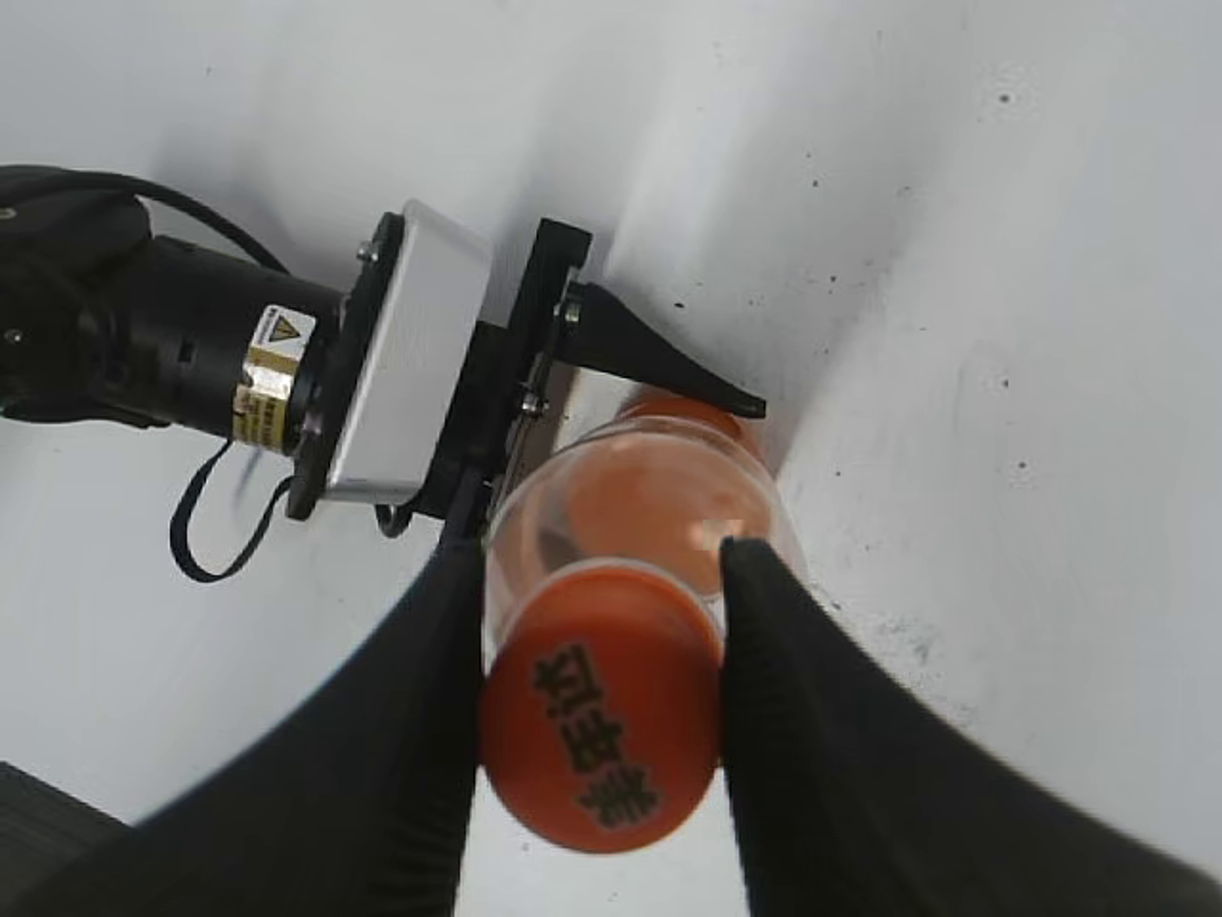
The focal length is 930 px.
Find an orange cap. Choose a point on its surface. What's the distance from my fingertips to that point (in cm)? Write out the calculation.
Where the fingertips would meet: at (606, 619), depth ~ 12.1 cm
Orange cap: at (600, 734), depth ~ 10.7 cm
Ahead = object depth - fingertip depth = 10.7 - 12.1 = -1.4 cm
Right of the fingertips ~ -0.1 cm
Down from the fingertips ~ 1.0 cm
Total distance = sqrt(ahead**2 + right**2 + down**2) = sqrt((-1.4)**2 + (-0.1)**2 + 1.0**2) = 1.7 cm
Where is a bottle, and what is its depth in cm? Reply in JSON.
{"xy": [604, 619], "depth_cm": 10.9}
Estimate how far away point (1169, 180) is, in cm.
31.1
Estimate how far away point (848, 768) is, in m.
0.07
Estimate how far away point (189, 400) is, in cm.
28.3
